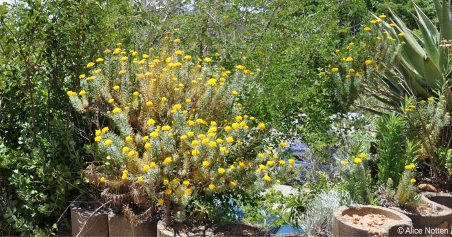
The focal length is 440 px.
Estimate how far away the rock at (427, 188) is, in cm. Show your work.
Endpoints: (417, 186), (437, 190)
Real size: about 16.3 cm
Size in pixels = sqrt((437 - 417)^2 + (190 - 186)^2) = 20 px
Depth = focal length * real size / size in pixels = 440 * 16.3 / 20 = 358.6 cm
